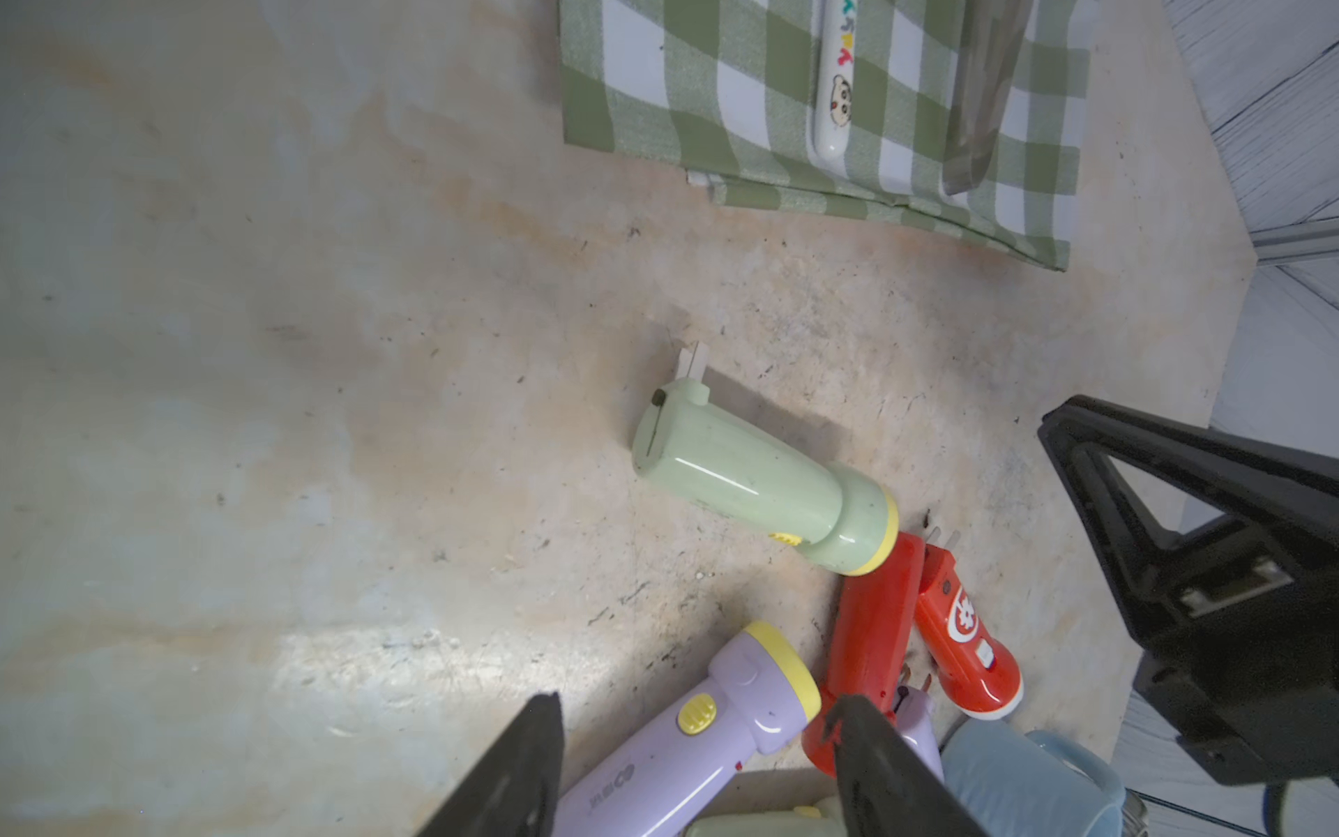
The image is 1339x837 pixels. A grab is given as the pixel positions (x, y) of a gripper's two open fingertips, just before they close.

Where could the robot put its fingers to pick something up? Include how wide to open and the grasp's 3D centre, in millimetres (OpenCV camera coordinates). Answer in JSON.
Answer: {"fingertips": [[723, 542], [774, 418]], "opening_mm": 55, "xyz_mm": [28, 15, 204]}

